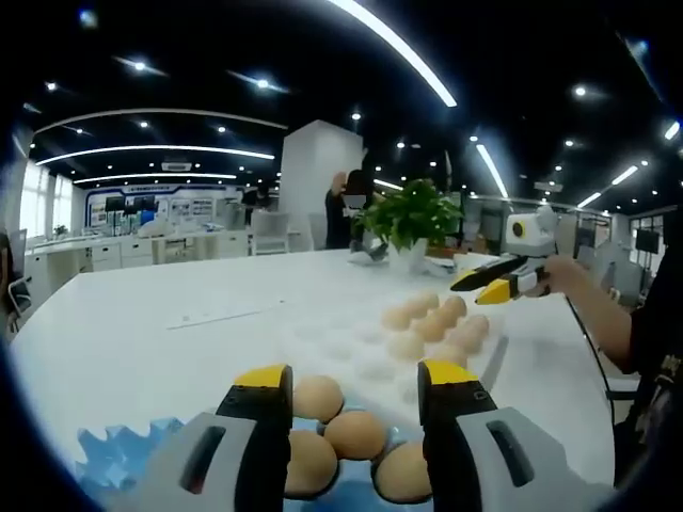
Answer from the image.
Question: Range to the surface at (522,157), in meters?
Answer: Approx. 3.461 meters

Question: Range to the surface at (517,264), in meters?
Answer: Approx. 0.278 meters

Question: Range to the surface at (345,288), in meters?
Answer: Approx. 0.578 meters

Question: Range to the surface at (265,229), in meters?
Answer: Approx. 2.728 meters

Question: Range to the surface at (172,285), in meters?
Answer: Approx. 0.463 meters

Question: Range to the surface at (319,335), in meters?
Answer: Approx. 0.266 meters

